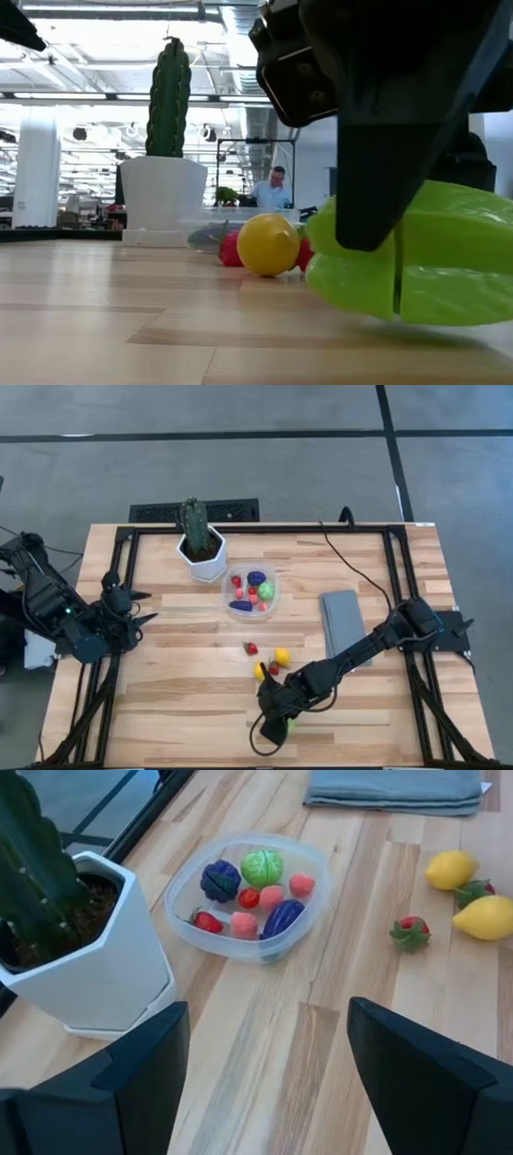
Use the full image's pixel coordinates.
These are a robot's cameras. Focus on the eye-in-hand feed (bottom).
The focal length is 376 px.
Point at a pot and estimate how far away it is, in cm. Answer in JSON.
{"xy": [96, 953], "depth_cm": 27.6}
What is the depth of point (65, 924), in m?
0.290
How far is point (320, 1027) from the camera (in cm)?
35.6
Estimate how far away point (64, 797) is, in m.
2.541
